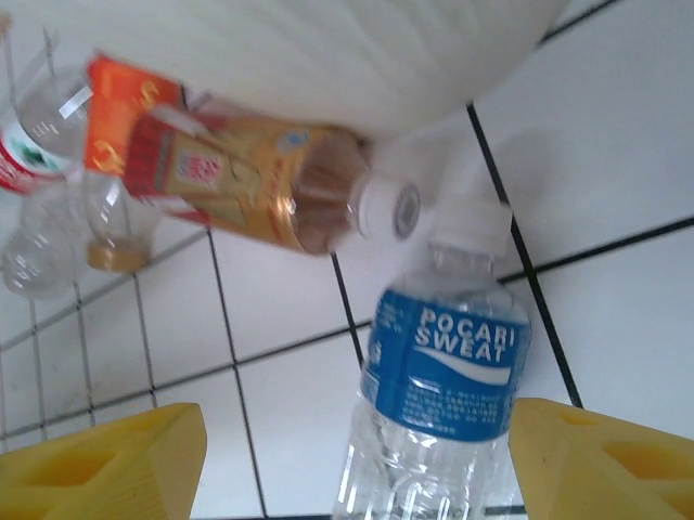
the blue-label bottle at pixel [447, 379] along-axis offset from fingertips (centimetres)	4.8
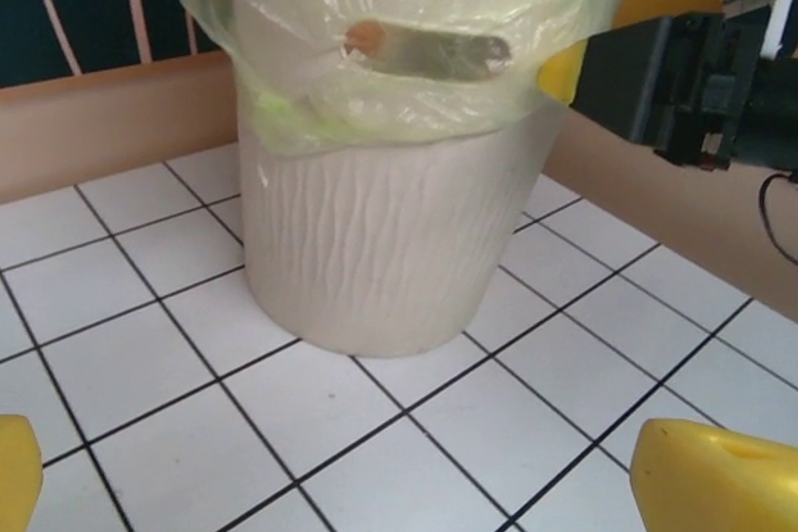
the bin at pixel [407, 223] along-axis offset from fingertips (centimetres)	26.8
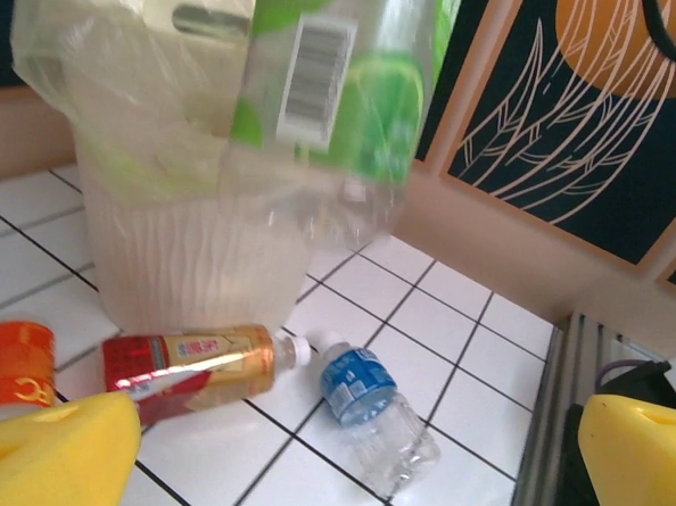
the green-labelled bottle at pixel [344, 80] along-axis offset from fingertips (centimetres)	6.5
